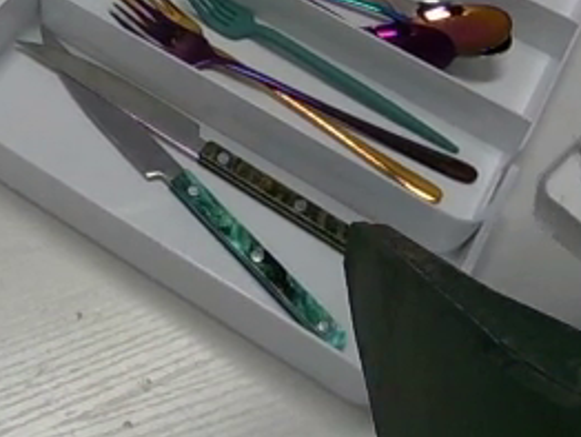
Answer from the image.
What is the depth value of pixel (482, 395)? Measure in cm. 9.9
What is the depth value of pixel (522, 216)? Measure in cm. 48.8
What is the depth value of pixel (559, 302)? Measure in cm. 47.0
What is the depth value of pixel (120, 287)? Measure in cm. 42.0
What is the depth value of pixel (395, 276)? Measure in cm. 12.8
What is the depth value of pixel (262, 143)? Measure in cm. 45.6
